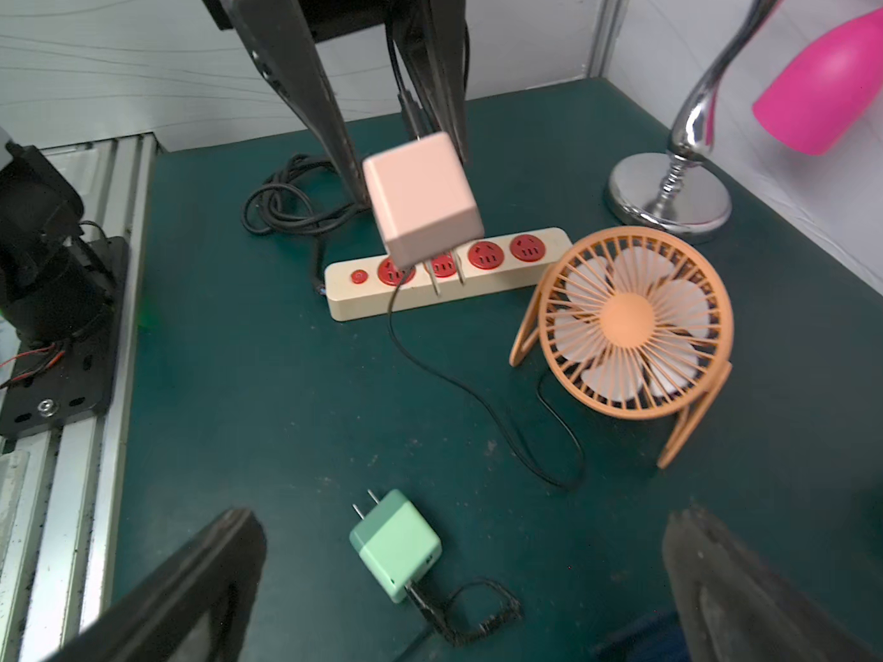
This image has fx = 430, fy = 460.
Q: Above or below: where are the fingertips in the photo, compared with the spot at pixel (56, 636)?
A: above
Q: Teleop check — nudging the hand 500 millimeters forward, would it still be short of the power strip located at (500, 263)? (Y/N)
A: N
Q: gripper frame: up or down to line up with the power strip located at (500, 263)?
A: down
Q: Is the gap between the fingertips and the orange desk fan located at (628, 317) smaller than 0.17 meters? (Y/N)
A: N
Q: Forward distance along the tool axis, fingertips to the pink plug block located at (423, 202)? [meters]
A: 0.090 meters
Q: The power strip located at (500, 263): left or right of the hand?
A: right
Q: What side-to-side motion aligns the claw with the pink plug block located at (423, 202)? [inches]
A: left by 0.6 inches
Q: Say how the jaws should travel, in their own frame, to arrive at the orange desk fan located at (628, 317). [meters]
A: right by 0.126 meters, down by 0.073 meters, forward by 0.223 meters
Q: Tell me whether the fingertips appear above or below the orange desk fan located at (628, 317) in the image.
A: below
